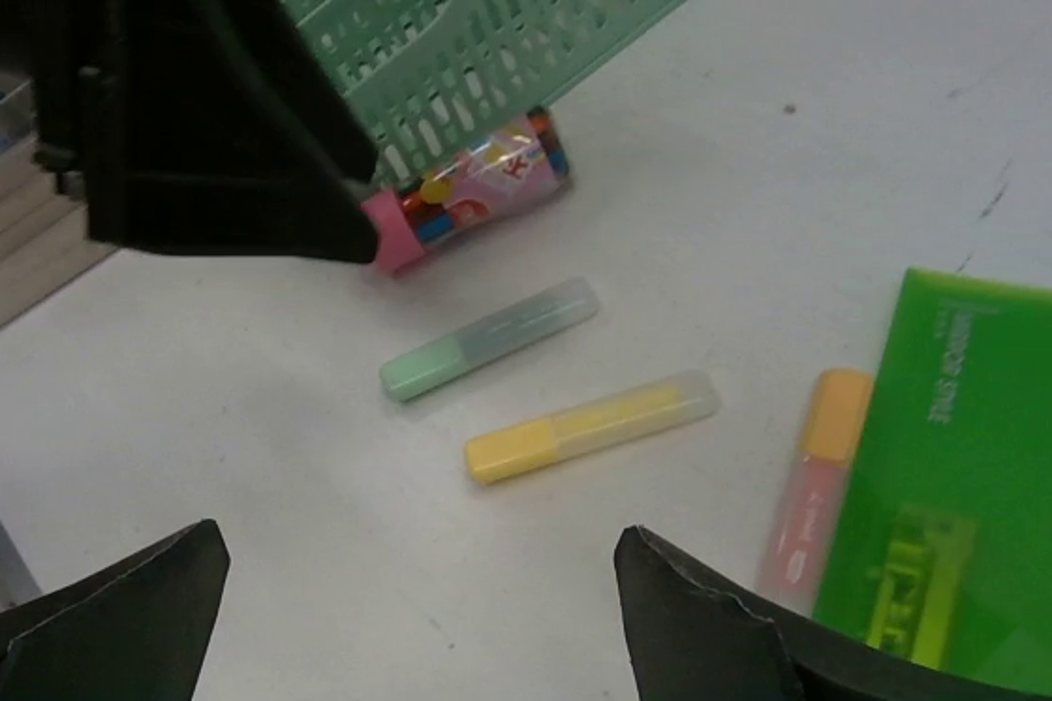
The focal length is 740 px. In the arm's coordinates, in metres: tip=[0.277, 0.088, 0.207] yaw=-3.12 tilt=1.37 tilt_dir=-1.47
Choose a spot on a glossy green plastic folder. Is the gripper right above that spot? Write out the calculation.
Glossy green plastic folder: at (936, 577)
Spot straight below the gripper: (581, 694)
Error right in the picture ≈ 0.139 m
Error up in the picture ≈ 0.034 m
Picture right, in the arm's axes = (cos(yaw), sin(yaw)) = (cos(-3.12), sin(-3.12)) = (-1.000, -0.022)
Picture up, in the arm's axes = (-sin(yaw), cos(yaw)) = (0.022, -1.000)
Move = error right · picture right + error up · picture up = 0.139 · (-1.000, -0.022) + 0.034 · (0.022, -1.000) = (-0.138, -0.037) m
Target = tip + move = (0.277, 0.088) + (-0.138, -0.037) = (0.139, 0.051) m
Length of the move = √((-0.138)² + (-0.037)²) = 0.143 m
Lined up (within 0.02 m)? 0.143 ≥ 0.02, so no
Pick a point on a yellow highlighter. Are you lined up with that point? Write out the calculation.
Yellow highlighter: at (682, 399)
Spot straight below the gripper: (581, 694)
Error right in the picture ≈ 0.058 m
Error up in the picture ≈ 0.125 m
Picture right, in the arm's axes = (cos(yaw), sin(yaw)) = (cos(-3.12), sin(-3.12)) = (-1.000, -0.022)
Picture up, in the arm's axes = (-sin(yaw), cos(yaw)) = (0.022, -1.000)
Move = error right · picture right + error up · picture up = 0.058 · (-1.000, -0.022) + 0.125 · (0.022, -1.000) = (-0.055, -0.126) m
Target = tip + move = (0.277, 0.088) + (-0.055, -0.126) = (0.222, -0.038) m
Length of the move = √((-0.055)² + (-0.126)²) = 0.137 m
Lined up (within 0.02 m)? 0.137 ≥ 0.02, so no
